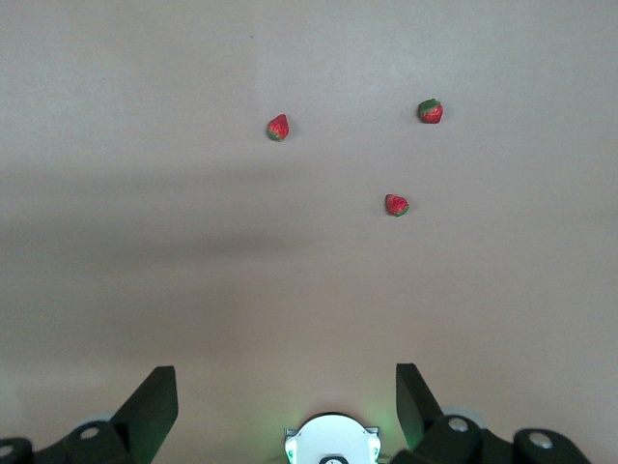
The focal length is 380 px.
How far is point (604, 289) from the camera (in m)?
0.64
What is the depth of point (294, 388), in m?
0.72
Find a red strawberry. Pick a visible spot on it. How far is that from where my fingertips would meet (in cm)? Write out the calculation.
Where the fingertips would meet: pixel (286, 369), depth ≈ 16.4 cm
Red strawberry: pixel (277, 130), depth ≈ 54.7 cm
Ahead = object depth − fingertip depth = 54.7 − 16.4 = 38.3 cm
Right of the fingertips ≈ -3.9 cm
Down from the fingertips ≈ -21.1 cm
Straight-line distance = √(ahead² + right² + down²) = √(38.3² + (-3.9)² + (-21.1)²) = 43.9 cm
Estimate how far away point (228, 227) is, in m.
0.62
